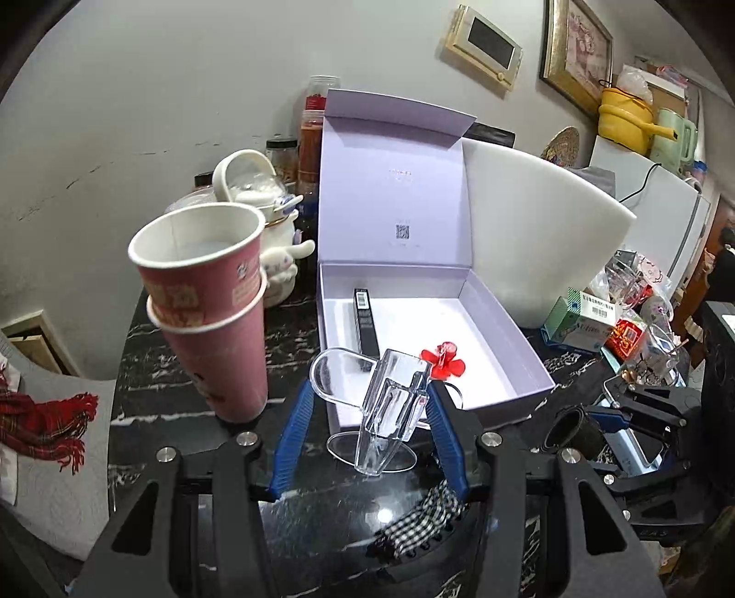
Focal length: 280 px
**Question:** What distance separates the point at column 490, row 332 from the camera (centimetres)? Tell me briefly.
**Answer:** It's about 35.1 cm away.

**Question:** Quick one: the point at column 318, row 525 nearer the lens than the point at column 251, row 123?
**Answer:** yes

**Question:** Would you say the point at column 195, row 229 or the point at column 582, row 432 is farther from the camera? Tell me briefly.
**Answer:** The point at column 195, row 229 sits farther back.

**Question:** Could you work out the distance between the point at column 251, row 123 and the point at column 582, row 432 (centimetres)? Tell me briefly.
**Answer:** Just about 60.6 cm.

